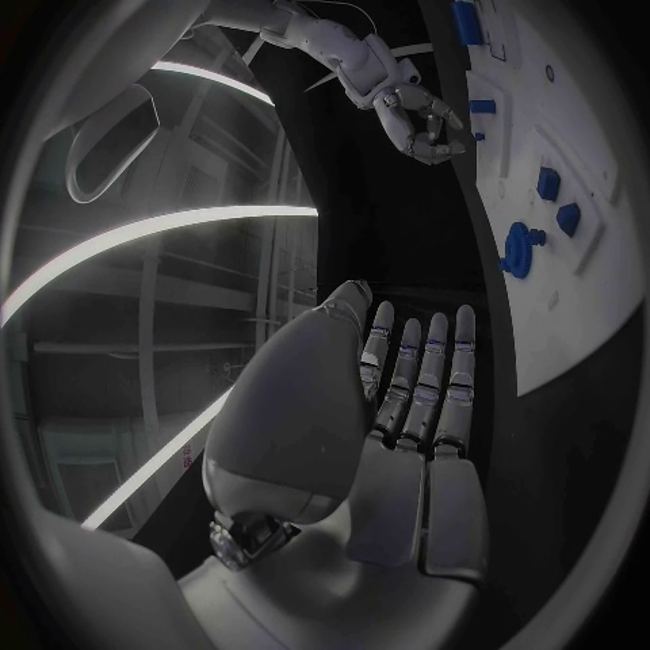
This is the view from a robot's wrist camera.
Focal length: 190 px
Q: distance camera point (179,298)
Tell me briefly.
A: Roughly 150 cm.
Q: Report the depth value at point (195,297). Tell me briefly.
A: Roughly 164 cm.
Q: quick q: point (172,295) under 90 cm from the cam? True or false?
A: false
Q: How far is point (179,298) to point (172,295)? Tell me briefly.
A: Approximately 8 cm.
